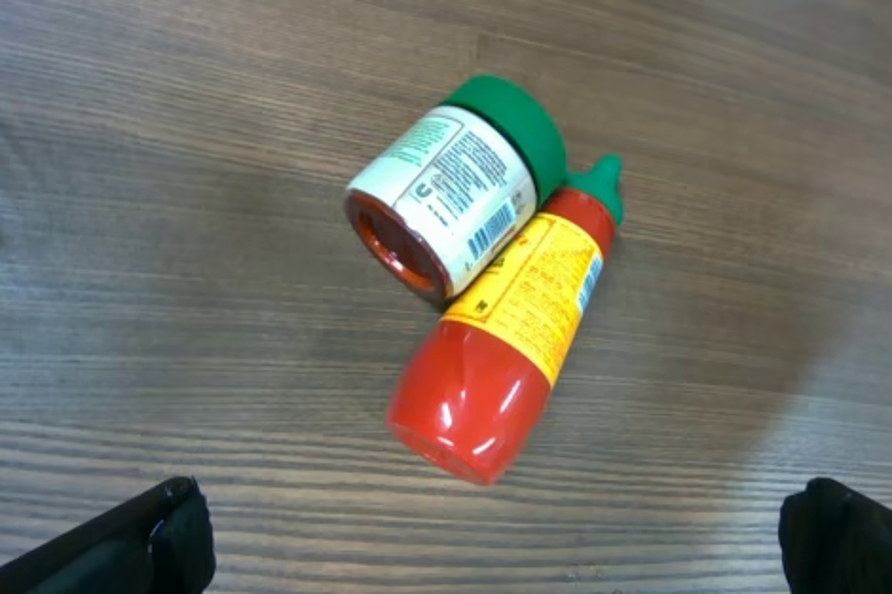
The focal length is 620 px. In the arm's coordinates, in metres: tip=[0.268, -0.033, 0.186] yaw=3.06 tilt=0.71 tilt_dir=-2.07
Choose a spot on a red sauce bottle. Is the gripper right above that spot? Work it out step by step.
Red sauce bottle: pixel (481, 374)
Where the gripper would land: (359, 443)
Error right in the image ≈ 0.040 m
Error up in the image ≈ 0.029 m
Image right, in the arm's axes = (cos(yaw), sin(yaw)) = (cos(3.06), sin(3.06)) = (-0.997, 0.082)
Image up, in the arm's axes = (-sin(yaw), cos(yaw)) = (-0.082, -0.997)
Move = error right * image right + error up * image up = 0.040 * (-0.997, 0.082) + 0.029 * (-0.082, -0.997) = (-0.042, -0.026) m
New position = tip + move = (0.268, -0.033) + (-0.042, -0.026) = (0.226, -0.059) m
Length of the move = sqrt((-0.042)^2 + (-0.026)^2) = 0.049 m
Lined up (within 0.02 m)? 0.049 >= 0.02, so no
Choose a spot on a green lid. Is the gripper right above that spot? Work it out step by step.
Green lid: pixel (490, 95)
Where the gripper would land: (359, 443)
Error right in the image ≈ 0.042 m
Error up in the image ≈ 0.149 m
Image right, in the arm's axes = (cos(yaw), sin(yaw)) = (cos(3.06), sin(3.06)) = (-0.997, 0.082)
Image up, in the arm's axes = (-sin(yaw), cos(yaw)) = (-0.082, -0.997)
Move = error right * image right + error up * image up = 0.042 * (-0.997, 0.082) + 0.149 * (-0.082, -0.997) = (-0.054, -0.145) m
New position = tip + move = (0.268, -0.033) + (-0.054, -0.145) = (0.214, -0.178) m
Length of the move = sqrt((-0.054)^2 + (-0.145)^2) = 0.155 m
Lined up (within 0.02 m)? 0.155 >= 0.02, so no
